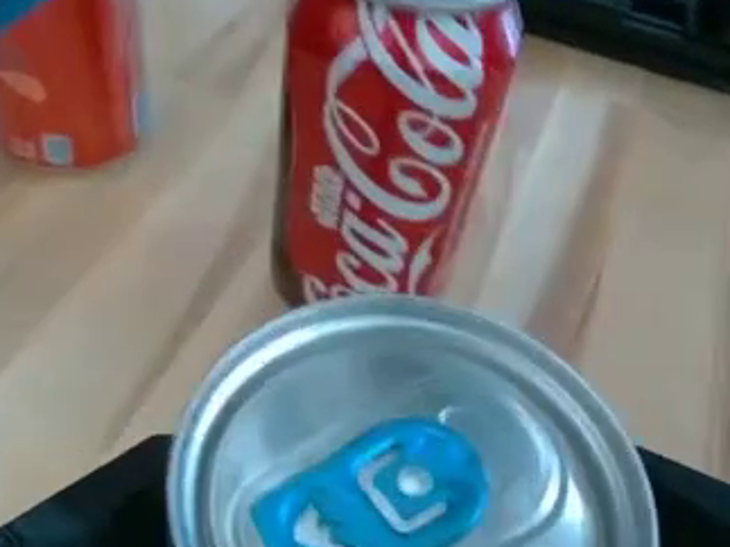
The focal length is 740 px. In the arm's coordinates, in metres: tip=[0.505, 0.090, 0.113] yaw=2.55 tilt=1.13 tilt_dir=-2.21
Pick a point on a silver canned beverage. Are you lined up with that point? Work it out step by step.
Silver canned beverage: pixel (414, 525)
Where the gripper would land if it went straight down: (404, 470)
Offset right in the picture ≈ -0.005 m
Offset up in the picture ≈ -0.024 m
Picture right, in the arm's axes = (cos(yaw), sin(yaw)) = (cos(2.55), sin(2.55)) = (-0.830, 0.558)
Picture up, in the arm's axes = (-sin(yaw), cos(yaw)) = (-0.558, -0.830)
Move = offset right × picture right + offset up × picture up = -0.005 × (-0.830, 0.558) + (-0.024) × (-0.558, -0.830) = (0.018, 0.017) m
Target = tip + move = (0.505, 0.090) + (0.018, 0.017) = (0.523, 0.107) m
Length of the move = √(0.018² + 0.017²) = 0.025 m
Lined up (within 0.02 m)? 0.025 ≥ 0.02, so no
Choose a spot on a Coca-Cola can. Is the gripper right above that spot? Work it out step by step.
Coca-Cola can: pixel (405, 23)
Where the gripper would land if it went straight down: (404, 470)
Offset right in the picture ≈ 0.005 m
Offset up in the picture ≈ 0.115 m
Picture right, in the arm's axes = (cos(yaw), sin(yaw)) = (cos(2.55), sin(2.55)) = (-0.830, 0.558)
Picture up, in the arm's axes = (-sin(yaw), cos(yaw)) = (-0.558, -0.830)
Move = offset right × picture right + offset up × picture up = 0.005 × (-0.830, 0.558) + 0.115 × (-0.558, -0.830) = (-0.068, -0.093) m
Target = tip + move = (0.505, 0.090) + (-0.068, -0.093) = (0.437, -0.003) m
Length of the move = √((-0.068)² + (-0.093)²) = 0.115 m
Lined up (within 0.02 m)? 0.115 ≥ 0.02, so no
